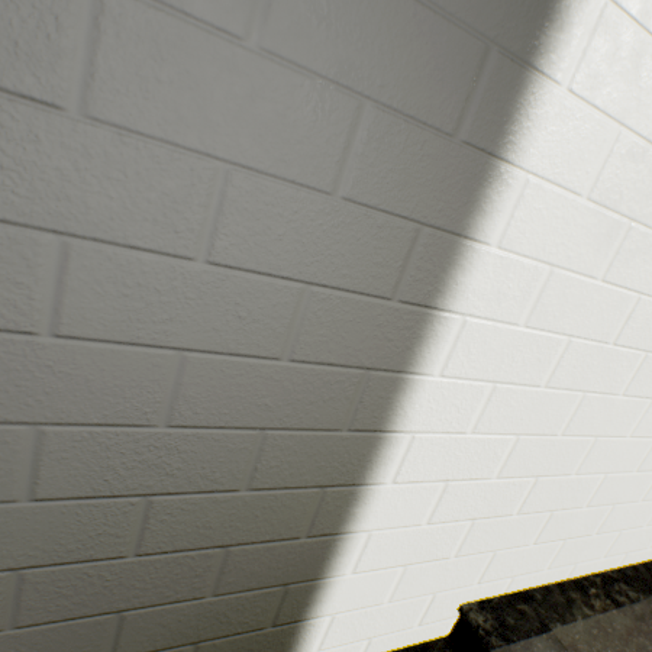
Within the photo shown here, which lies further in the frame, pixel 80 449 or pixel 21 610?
pixel 21 610

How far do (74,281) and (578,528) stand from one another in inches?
77.1

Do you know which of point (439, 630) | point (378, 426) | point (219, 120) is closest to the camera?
point (219, 120)

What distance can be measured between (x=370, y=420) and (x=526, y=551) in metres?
1.09

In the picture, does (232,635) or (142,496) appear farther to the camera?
(232,635)

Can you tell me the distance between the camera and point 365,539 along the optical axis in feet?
4.24

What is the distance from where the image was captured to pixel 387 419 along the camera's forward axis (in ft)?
3.67

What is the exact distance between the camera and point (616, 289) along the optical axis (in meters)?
1.23

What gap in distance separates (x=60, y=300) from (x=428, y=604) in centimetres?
153

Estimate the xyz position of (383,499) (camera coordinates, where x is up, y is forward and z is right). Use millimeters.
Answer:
(-470, 1244, 159)

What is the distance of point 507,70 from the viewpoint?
0.84 meters

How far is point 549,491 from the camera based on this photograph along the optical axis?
61.8 inches

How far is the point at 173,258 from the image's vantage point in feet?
2.55

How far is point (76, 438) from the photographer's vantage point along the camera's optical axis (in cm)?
85

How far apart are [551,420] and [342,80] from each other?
115 cm

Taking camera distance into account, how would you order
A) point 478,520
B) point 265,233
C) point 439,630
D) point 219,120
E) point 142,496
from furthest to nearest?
point 439,630, point 478,520, point 142,496, point 265,233, point 219,120

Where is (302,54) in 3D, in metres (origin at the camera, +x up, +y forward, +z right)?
(0.41, 0.71, -0.03)

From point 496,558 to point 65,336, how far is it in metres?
1.58

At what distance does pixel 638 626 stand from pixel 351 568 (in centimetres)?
142

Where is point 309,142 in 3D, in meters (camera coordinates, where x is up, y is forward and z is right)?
(0.30, 0.77, -0.02)

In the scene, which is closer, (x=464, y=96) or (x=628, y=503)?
(x=464, y=96)

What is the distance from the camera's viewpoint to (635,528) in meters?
2.01

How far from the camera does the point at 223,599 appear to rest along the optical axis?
1180 millimetres
